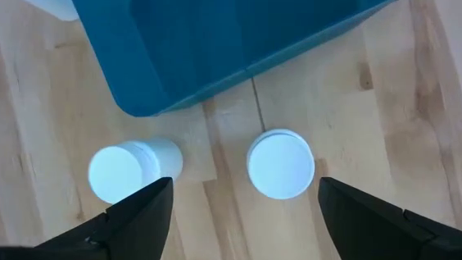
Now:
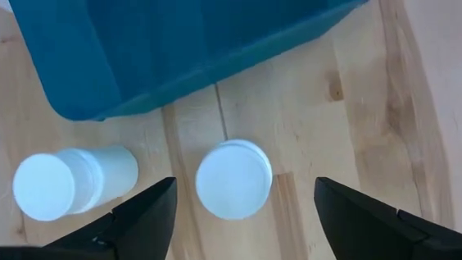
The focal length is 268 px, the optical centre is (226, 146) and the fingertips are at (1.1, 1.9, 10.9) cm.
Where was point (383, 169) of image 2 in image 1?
[412, 152]
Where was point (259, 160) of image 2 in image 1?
[304, 147]
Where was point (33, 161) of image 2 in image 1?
[106, 153]
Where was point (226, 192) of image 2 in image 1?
[276, 175]
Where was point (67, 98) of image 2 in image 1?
[130, 98]
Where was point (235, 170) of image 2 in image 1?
[284, 155]
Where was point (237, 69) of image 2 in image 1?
[272, 65]
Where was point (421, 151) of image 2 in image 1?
[449, 135]
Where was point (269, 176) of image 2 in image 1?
[312, 162]
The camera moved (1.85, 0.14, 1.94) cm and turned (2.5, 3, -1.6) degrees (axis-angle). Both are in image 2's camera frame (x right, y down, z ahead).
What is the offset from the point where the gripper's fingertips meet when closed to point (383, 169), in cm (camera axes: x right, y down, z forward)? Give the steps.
Same point in image 1: (412, 152)
Lens distortion: small
With the camera's turn undone = (412, 152) rotated by (-2.5, -3, 1.6) degrees = (392, 168)
Disparity in x = 392 − 383 = 9 px, too small to triangulate
Depth ≈ 18.5 cm
Right of the camera ≈ 11.0 cm
Down from the camera ≈ 1.6 cm
From the fingertips = (right, down, depth) − fingertips = (11.0, 1.6, 18.5) − (1.1, 1.9, 10.9) = (9.9, -0.3, 7.6) cm
Between the fingers? no
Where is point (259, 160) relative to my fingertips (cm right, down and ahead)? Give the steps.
Same point in image 1: (304, 147)
Lens distortion: small
With the camera's turn undone = (304, 147) rotated by (-2.5, -3, 1.6) degrees = (289, 161)
Disparity in x = 289 − 259 = 30 px
Pixels from centre = 289 − 226 = 63 px
Depth = (focal length × move right − pixels from centre × move ahead) / disparity = (268 × 1.85 − 63 × 1.94) / 30 = (495.8 − 122.22) / 30 = 373.58 / 30 = 12.5 cm
Right of the camera = (x − centre x) × depth / focal length = (259 − 226) × 12.5 / 268 = 1.5 cm
Down from the camera = (y − centre y) × depth / focal length = (160 − 146) × 12.5 / 268 = 0.7 cm
From the fingertips = (right, down, depth) − fingertips = (1.5, 0.7, 12.5) − (1.1, 1.9, 10.9) = (0.4, -1.2, 1.6) cm
Between the fingers? no
